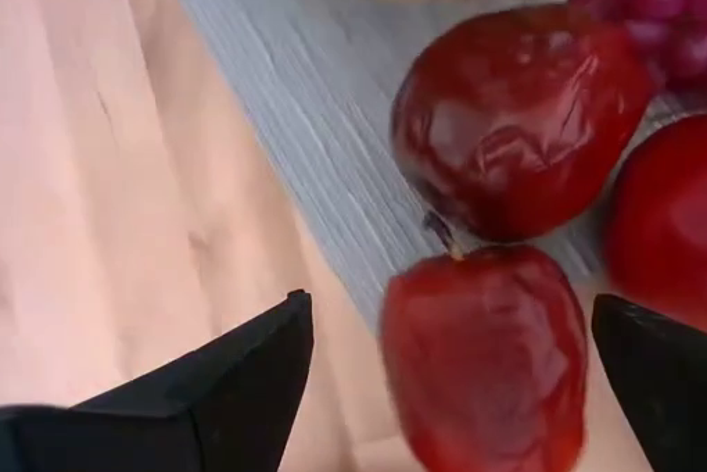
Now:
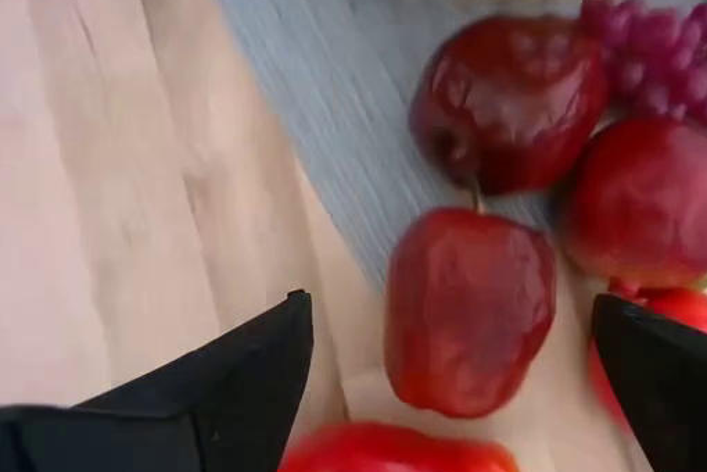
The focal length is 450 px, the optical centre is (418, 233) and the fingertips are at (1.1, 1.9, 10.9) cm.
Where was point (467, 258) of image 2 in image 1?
[442, 317]
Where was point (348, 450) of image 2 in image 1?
out of view
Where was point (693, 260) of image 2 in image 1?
out of view
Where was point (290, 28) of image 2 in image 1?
[283, 70]
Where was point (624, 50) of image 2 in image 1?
[681, 20]
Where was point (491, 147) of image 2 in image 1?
[469, 188]
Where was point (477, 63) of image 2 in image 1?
[444, 84]
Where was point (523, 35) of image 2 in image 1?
[506, 34]
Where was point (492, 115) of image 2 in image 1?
[466, 147]
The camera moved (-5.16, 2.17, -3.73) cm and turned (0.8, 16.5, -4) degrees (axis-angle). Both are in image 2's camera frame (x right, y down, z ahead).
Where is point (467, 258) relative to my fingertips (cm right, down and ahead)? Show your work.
In image 1: (442, 317)
Lens distortion: small
With the camera's turn undone = (442, 317) rotated by (-0.8, -16.5, 4) degrees = (304, 323)
Shift in x = 304 − 467 = -163 px
Pixels from centre = 304 − 418 = -114 px
Depth = (focal length × move right − pixels from centre × move ahead) / shift = (450 × (-5.16) − (-114) × (-3.73)) / (-163) = (-2322 − 425.22) / (-163) = -2747.22 / (-163) = 16.9 cm
Right of the camera = (x − centre x) × depth / focal length = (467 − 418) × 16.9 / 450 = 1.8 cm
Down from the camera = (y − centre y) × depth / focal length = (258 − 233) × 16.9 / 450 = 0.9 cm
Offset = (right, down, depth) − fingertips = (1.8, 0.9, 16.9) − (1.1, 1.9, 10.9) = (0.7, -1.0, 6.0) cm
Would closing now pinch that exact spot? no
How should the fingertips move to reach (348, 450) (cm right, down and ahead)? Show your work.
In image 1: out of view, so can't triangulate
Estimated depth ≈ 17.8 cm
Right of the camera = (x − centre x) × depth / focal length = (348 − 418) × 17.8 / 450 = -2.8 cm
Down from the camera = (y − centre y) × depth / focal length = (450 − 233) × 17.8 / 450 = 8.6 cm
Offset = (right, down, depth) − fingertips = (-2.8, 8.6, 17.8) − (1.1, 1.9, 10.9) = (-3.9, 6.7, 6.9) cm
Would closing now pinch that exact spot? no
